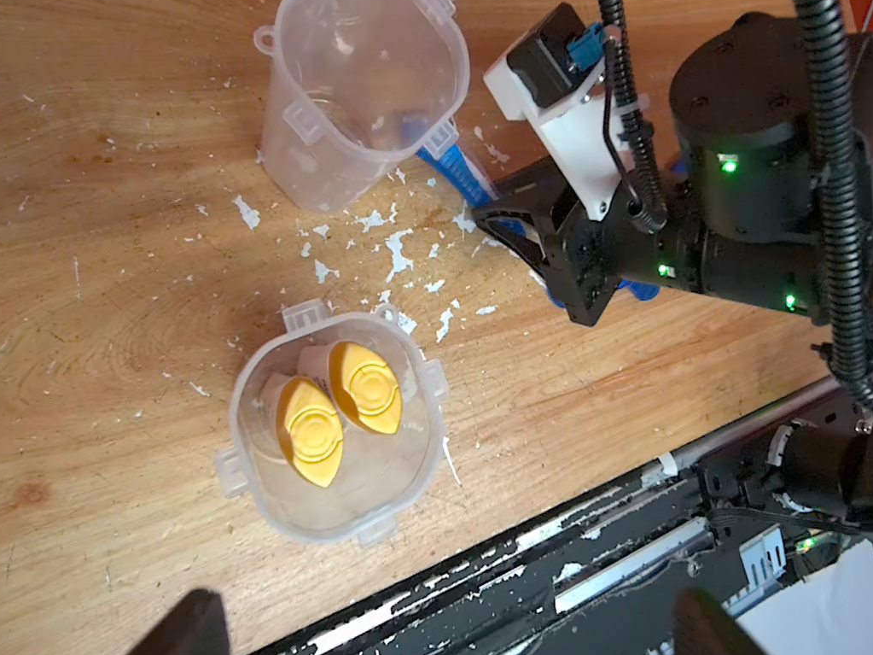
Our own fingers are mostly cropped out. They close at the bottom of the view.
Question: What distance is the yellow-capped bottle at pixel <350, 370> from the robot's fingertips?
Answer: 14.9 centimetres in a straight line.

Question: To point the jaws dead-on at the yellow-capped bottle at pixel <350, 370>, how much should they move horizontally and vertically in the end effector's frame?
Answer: It's 4.0 centimetres to the left and 4.6 centimetres down in the gripper's frame.

